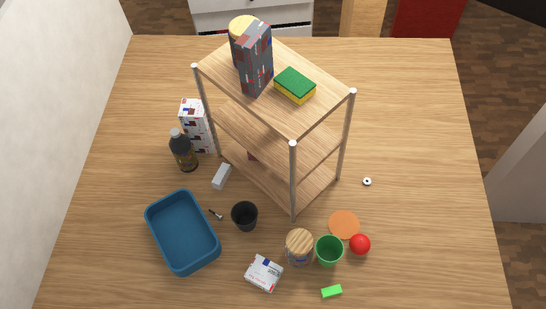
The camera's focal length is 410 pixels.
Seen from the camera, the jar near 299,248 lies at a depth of 106.6 cm.
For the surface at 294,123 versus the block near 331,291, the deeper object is the block near 331,291.
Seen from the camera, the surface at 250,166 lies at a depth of 132.2 cm.
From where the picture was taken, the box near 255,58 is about 84.9 cm away.
